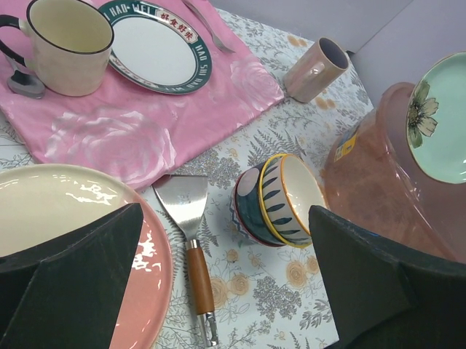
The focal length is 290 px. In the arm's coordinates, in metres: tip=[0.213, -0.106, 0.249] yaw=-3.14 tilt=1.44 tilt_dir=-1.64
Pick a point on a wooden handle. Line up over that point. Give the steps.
Wooden handle: at (198, 273)
Where the gripper would land: (137, 273)
Error right in the image ≈ 0.080 m
Error up in the image ≈ 0.016 m
Image right, in the arm's axes = (cos(yaw), sin(yaw)) = (cos(-3.14), sin(-3.14)) = (-1.000, -0.002)
Image up, in the arm's axes = (-sin(yaw), cos(yaw)) = (0.002, -1.000)
Move = error right × image right + error up × image up = 0.080 × (-1.000, -0.002) + 0.016 × (0.002, -1.000) = (-0.080, -0.016) m
Target = tip + move = (0.213, -0.106) + (-0.080, -0.016) = (0.133, -0.122) m
Length of the move = √((-0.080)² + (-0.016)²) = 0.082 m
Already lined up (within 0.02 m)? 0.082 ≥ 0.02, so no
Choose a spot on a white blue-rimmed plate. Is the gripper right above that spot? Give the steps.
White blue-rimmed plate: at (159, 52)
Where the gripper would land: (137, 273)
Error right in the image ≈ -0.018 m, ignoring height (the point only appears right of the landing spot because of the viewpoint)
Error up in the image ≈ 0.369 m
Image right, in the arm's axes = (cos(yaw), sin(yaw)) = (cos(-3.14), sin(-3.14)) = (-1.000, -0.002)
Image up, in the arm's axes = (-sin(yaw), cos(yaw)) = (0.002, -1.000)
Move = error right × image right + error up × image up = -0.018 × (-1.000, -0.002) + 0.369 × (0.002, -1.000) = (0.019, -0.369) m
Target = tip + move = (0.213, -0.106) + (0.019, -0.369) = (0.232, -0.475) m
Length of the move = √(0.019² + (-0.369)²) = 0.369 m
Lined up (within 0.02 m)? 0.369 ≥ 0.02, so no
